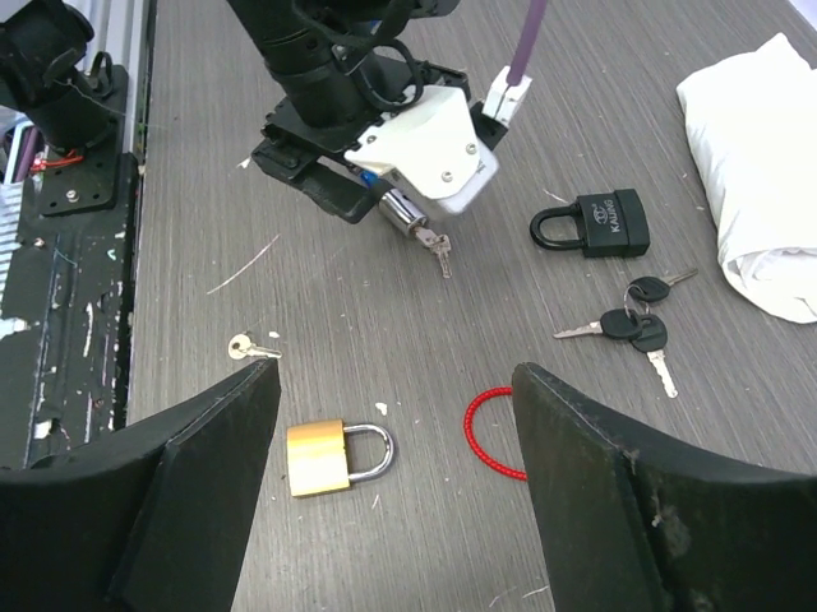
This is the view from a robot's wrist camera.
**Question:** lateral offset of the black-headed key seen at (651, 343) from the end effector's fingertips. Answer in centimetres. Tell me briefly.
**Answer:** 18.6 centimeters right.

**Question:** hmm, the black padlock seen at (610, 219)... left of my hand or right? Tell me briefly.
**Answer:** Hmm, right.

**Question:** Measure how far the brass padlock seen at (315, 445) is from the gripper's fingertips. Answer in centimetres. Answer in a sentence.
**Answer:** I'd put it at 20.8 centimeters.

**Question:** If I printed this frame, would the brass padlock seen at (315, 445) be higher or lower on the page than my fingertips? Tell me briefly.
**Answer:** In the frame, the brass padlock seen at (315, 445) appears lower than the fingertips.

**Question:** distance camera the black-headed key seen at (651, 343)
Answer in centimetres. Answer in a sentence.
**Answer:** The camera is 36.7 centimeters from the black-headed key seen at (651, 343).

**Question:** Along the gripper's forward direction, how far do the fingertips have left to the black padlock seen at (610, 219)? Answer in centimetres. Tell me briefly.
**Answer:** Approx. 22.9 centimeters.

